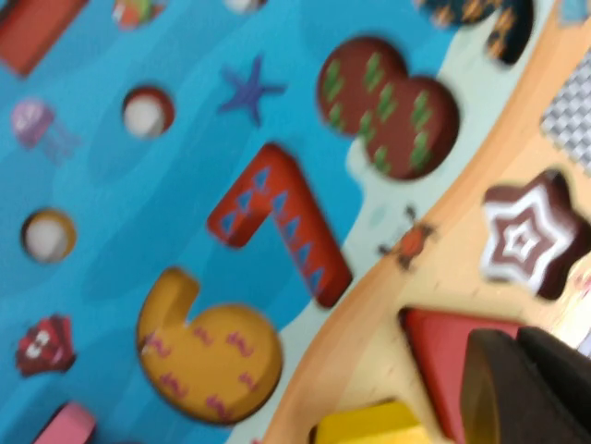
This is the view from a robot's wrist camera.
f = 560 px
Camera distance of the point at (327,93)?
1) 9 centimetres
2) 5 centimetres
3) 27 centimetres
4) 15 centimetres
4
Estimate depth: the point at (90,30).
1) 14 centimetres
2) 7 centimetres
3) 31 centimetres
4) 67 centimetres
1
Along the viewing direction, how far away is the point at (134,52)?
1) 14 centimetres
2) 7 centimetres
1
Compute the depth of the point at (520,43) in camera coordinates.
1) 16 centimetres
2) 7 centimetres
1
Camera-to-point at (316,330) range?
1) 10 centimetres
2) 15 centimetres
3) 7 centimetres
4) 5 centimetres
2
